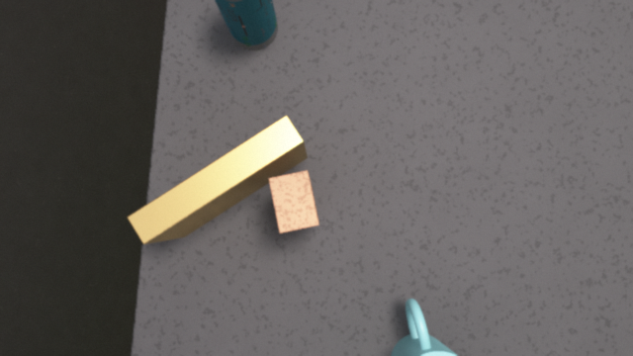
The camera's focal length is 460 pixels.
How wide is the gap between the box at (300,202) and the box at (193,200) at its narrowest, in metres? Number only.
0.011
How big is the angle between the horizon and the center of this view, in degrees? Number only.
86
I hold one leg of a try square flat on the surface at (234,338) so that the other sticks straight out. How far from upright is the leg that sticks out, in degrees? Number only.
0
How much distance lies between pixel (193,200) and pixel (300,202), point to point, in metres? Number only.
0.091
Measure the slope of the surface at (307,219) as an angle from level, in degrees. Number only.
0
